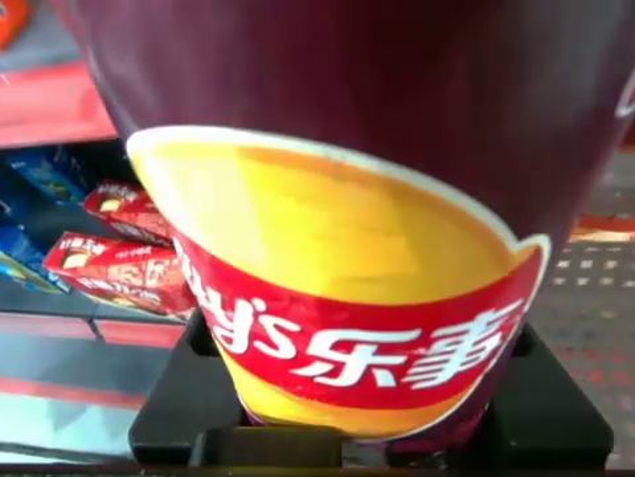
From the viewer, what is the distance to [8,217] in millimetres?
793

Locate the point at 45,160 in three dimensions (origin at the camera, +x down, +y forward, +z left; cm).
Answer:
(-12.4, 69.3, 43.5)

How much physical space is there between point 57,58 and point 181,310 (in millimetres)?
408

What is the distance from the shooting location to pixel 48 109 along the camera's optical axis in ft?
0.845

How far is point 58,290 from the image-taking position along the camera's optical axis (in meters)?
0.694

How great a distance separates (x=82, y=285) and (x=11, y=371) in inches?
30.55

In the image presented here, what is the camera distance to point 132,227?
23.58 inches

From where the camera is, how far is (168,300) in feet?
1.875

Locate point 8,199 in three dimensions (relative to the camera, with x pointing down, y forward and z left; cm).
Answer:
(-7.1, 78.3, 55.9)

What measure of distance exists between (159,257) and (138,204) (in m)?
0.105

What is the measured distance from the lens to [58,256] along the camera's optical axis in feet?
1.985

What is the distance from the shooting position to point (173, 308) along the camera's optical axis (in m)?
0.592

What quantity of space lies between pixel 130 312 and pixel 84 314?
78mm

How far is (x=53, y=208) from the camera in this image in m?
0.793

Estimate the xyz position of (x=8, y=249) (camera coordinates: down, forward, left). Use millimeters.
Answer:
(16, 612, 436)

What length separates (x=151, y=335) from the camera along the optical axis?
68.0 cm

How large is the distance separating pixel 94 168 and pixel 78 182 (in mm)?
34
